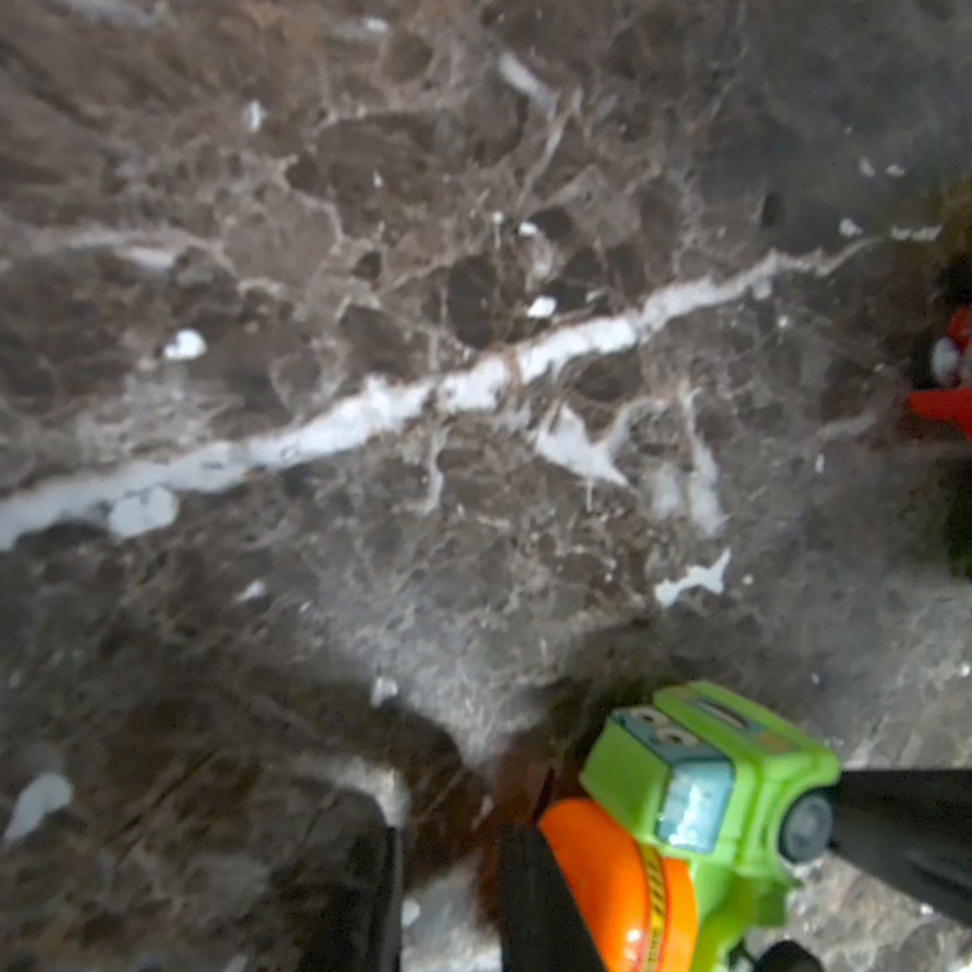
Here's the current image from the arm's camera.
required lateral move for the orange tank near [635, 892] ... right
